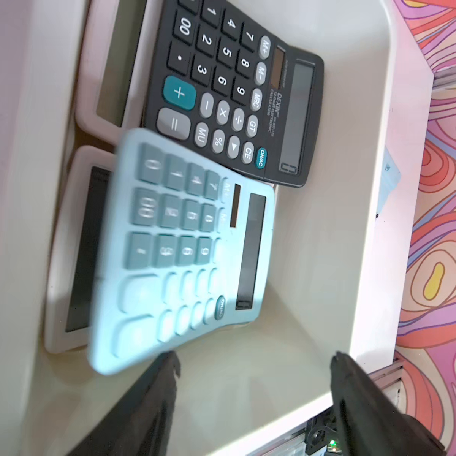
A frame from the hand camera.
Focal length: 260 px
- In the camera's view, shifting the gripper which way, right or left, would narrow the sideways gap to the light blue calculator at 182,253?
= left
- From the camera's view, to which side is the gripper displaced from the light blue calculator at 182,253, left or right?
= right
